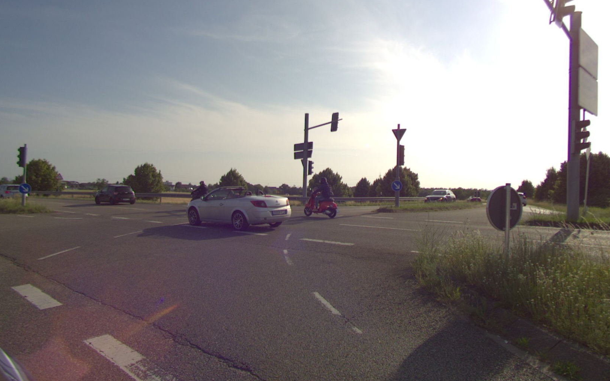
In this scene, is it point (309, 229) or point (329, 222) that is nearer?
point (309, 229)

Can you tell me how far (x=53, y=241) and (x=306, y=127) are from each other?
873 inches

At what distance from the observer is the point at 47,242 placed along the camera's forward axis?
33.1ft

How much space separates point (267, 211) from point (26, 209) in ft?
55.6

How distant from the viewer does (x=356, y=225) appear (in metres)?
13.5

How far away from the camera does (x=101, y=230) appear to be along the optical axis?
40.9ft

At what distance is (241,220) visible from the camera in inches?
460

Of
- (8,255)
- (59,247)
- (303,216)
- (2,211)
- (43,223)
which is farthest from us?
(2,211)

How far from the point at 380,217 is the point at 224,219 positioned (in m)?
7.61

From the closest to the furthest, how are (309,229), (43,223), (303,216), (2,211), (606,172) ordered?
(303,216)
(309,229)
(43,223)
(2,211)
(606,172)

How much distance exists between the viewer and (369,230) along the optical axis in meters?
11.7

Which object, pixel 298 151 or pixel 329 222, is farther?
pixel 298 151

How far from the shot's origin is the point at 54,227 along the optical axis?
44.8ft

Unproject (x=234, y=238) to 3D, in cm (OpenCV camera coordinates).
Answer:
(-192, 128, 1030)

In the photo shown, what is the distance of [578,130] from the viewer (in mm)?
12502

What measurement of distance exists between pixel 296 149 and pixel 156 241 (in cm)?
2239

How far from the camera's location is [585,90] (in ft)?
42.8

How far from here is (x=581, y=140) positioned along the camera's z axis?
12.9m

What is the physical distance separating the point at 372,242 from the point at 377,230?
286 centimetres

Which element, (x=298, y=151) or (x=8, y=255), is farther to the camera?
(x=298, y=151)

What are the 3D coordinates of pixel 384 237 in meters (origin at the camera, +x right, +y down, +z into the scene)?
(2.17, 1.25, 10.19)

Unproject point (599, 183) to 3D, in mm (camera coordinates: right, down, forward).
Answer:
(37254, -809, 46727)

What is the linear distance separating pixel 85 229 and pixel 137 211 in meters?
10.0
